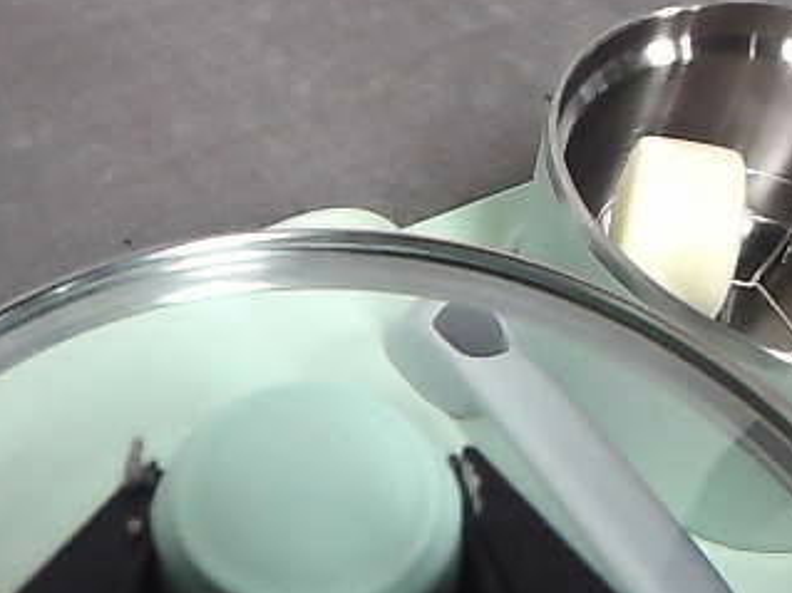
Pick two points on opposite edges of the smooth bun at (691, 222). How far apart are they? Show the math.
Real span ≈ 4.0 cm
Edges: (616, 193), (741, 241)
Span in the image = √((741 - 616)² + (241 - 193)²) = 134 px
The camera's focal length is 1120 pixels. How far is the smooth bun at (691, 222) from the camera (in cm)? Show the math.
Depth = focal length · real span / span in the image = 1120 · 4.0 / 134 = 33.4 cm
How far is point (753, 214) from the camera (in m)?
0.407
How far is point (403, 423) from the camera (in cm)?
11.2
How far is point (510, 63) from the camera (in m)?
0.580
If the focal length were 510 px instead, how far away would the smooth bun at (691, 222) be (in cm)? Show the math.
Depth = focal length · real span / span in the image = 510 · 4.0 / 134 = 15.2 cm
